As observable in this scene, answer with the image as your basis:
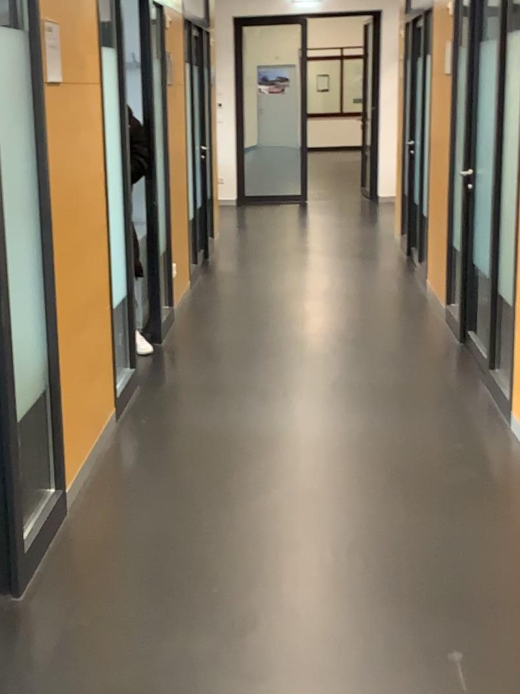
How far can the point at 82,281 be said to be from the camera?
12.9 ft

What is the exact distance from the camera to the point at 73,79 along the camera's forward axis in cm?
378

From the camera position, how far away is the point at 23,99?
312 centimetres

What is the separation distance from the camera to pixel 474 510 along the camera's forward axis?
12.8ft

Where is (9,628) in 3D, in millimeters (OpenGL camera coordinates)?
(-731, -819, -3034)

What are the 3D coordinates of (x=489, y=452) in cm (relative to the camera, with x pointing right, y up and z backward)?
(96, -44, -450)

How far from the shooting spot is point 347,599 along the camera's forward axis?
323cm

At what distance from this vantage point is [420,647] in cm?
296

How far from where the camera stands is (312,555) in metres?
3.53

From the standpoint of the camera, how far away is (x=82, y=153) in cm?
386

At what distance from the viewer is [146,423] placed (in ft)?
16.0

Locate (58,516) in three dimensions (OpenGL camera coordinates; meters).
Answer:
(-0.74, -0.62, -3.81)
